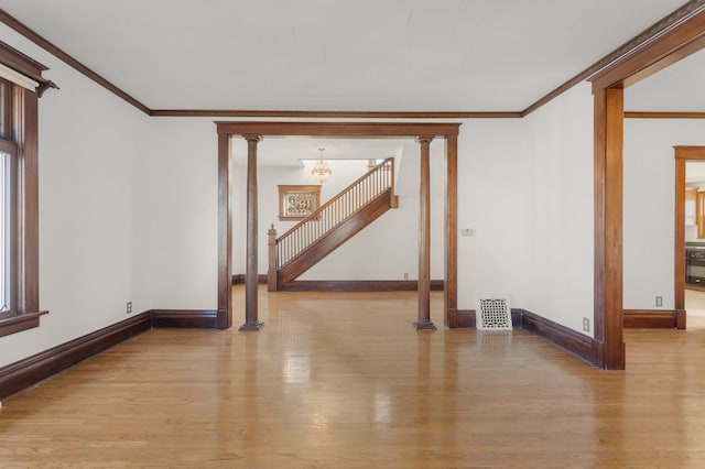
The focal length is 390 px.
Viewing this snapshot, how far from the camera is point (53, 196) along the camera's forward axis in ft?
11.1

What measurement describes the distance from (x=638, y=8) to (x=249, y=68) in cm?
314

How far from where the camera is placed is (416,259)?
28.7 ft

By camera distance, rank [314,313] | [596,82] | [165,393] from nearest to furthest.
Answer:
[165,393] < [596,82] < [314,313]

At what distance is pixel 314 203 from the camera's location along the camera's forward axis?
10.1 metres

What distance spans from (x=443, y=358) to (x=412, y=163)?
188 inches

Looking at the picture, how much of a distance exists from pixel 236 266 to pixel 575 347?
25.3 ft

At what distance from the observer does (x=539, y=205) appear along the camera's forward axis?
4848 millimetres

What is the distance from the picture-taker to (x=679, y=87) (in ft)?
13.9

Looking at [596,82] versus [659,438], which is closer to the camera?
[659,438]

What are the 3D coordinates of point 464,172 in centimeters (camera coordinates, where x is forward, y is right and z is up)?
(518, 149, 83)

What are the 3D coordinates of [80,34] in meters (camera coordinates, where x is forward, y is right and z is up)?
(3.11, -2.17, 1.60)

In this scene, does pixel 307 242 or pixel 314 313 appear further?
pixel 307 242

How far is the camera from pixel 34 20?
2904mm

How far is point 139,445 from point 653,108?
21.6 feet

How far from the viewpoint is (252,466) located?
2.09 metres

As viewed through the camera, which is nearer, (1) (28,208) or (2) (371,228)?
(1) (28,208)

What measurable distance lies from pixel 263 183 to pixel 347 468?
869 centimetres

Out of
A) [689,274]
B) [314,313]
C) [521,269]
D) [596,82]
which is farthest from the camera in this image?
[689,274]

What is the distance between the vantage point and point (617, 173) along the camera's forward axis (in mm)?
3635

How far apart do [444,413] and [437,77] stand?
3104mm

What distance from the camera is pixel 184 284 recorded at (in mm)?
5062

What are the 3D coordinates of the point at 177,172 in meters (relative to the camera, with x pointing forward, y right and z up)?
(5.04, -2.26, 0.81)
